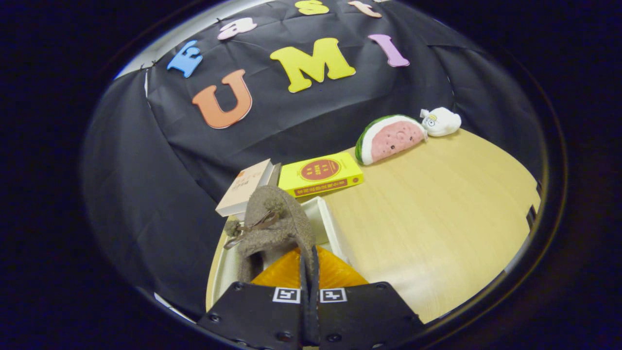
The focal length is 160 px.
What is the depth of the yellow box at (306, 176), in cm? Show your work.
Physical size: about 27.0 cm
Endpoints: (278, 183), (358, 166)
Size in the image = sqrt((358 - 278)^2 + (183 - 166)^2) = 82 px
Depth = focal length * physical size / size in the image = 160 * 27.0 / 82 = 52.7 cm
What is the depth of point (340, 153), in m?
0.598
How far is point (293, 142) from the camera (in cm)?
77.9
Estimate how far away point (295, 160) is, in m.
0.835
